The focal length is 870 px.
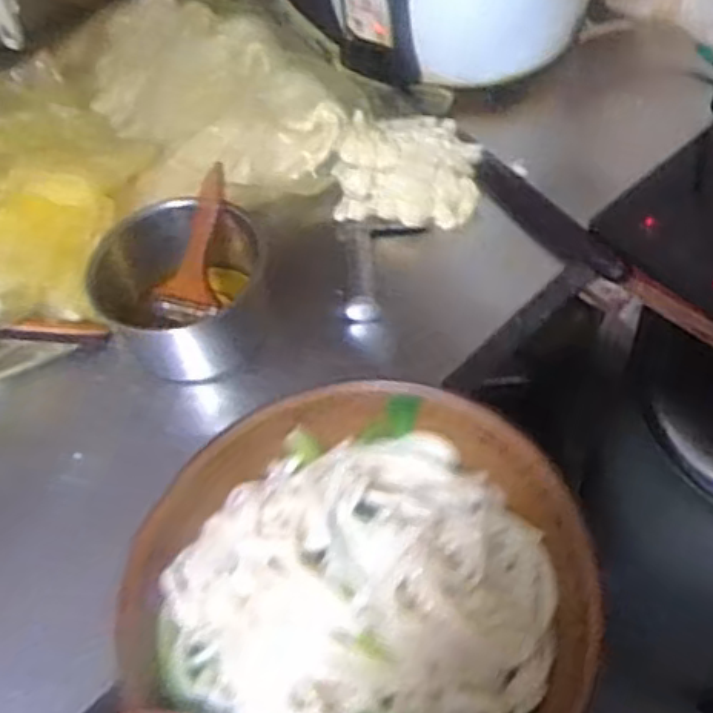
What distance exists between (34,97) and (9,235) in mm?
225

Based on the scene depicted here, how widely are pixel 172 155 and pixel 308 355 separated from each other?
26.4cm

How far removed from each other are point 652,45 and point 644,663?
32.85 inches

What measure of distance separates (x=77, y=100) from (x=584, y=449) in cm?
79.0

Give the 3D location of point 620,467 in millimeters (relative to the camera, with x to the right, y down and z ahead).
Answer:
(359, 149, 1190)

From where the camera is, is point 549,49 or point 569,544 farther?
point 549,49

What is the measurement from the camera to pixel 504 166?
843mm

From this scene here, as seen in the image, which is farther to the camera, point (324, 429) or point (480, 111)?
point (480, 111)

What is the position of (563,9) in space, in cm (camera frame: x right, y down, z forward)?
(21.4, -35.8, 86.1)

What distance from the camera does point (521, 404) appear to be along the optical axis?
3.849 ft

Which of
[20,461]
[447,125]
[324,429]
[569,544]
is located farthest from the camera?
[447,125]

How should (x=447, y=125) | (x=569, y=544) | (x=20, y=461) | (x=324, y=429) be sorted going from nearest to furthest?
(x=569, y=544)
(x=324, y=429)
(x=20, y=461)
(x=447, y=125)

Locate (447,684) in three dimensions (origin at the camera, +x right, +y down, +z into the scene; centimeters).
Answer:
(3.9, 13.7, 37.8)

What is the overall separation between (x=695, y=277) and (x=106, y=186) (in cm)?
56.5

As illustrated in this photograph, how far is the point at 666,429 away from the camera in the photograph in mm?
886

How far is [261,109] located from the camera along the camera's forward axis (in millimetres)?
907

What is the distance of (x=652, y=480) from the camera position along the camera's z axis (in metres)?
1.185

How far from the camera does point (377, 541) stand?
1.321 feet

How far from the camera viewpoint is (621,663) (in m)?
1.250

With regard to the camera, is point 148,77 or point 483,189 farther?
point 148,77

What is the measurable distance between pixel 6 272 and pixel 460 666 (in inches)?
21.23

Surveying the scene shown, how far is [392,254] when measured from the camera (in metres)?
0.825

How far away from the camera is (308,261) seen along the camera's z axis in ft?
2.812
